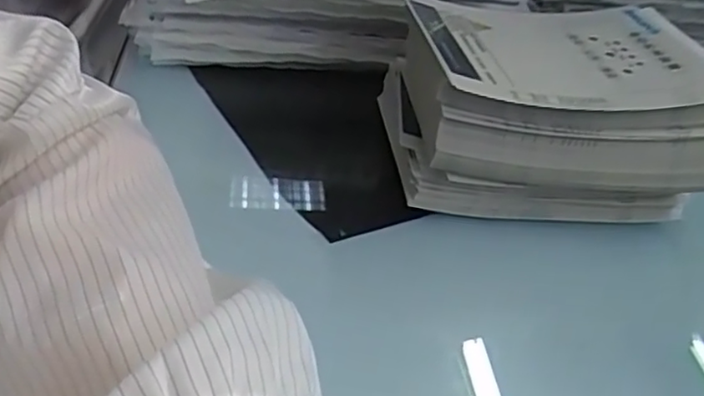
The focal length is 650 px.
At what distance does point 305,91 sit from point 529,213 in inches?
8.44

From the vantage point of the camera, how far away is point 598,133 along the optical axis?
37.8 cm

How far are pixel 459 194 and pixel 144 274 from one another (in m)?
0.208

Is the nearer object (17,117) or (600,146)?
(17,117)

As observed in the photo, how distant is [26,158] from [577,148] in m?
0.290

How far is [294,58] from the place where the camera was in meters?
0.526

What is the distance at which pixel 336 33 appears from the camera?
51.5 cm

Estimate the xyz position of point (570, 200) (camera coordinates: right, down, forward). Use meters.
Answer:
(0.138, 0.001, 0.415)

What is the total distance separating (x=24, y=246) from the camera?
0.255 m

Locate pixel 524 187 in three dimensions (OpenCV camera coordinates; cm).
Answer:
(10.4, -0.6, 39.6)

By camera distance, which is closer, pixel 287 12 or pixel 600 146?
pixel 600 146

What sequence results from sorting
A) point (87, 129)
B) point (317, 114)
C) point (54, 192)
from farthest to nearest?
point (317, 114)
point (87, 129)
point (54, 192)

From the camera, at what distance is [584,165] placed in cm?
38.4

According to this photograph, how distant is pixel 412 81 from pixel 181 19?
0.182m

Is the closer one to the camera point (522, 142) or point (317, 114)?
point (522, 142)

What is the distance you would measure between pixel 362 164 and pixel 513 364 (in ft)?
1.114

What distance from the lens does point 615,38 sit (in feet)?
1.433

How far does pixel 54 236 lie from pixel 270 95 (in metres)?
0.293

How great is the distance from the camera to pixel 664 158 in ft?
1.256

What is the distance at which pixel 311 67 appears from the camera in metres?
0.531

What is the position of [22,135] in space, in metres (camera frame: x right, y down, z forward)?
(-0.147, -0.028, 0.289)

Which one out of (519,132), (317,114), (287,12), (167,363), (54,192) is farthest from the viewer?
(317,114)

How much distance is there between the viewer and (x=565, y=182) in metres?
0.393
